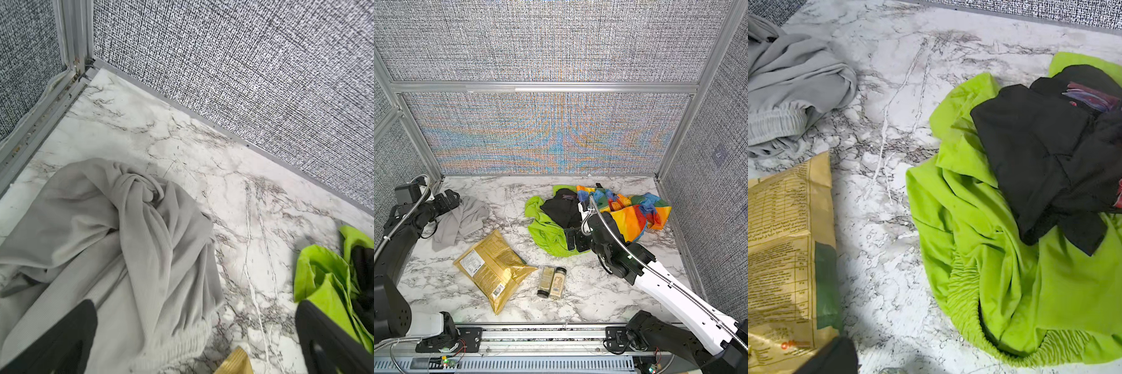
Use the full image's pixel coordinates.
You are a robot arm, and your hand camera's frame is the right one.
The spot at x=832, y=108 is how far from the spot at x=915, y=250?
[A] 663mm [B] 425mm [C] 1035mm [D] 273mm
D
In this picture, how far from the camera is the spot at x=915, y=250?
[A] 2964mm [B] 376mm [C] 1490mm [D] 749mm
B
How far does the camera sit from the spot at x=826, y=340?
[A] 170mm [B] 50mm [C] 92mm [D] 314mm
D
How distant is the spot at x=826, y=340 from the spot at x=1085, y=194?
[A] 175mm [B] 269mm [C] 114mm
B
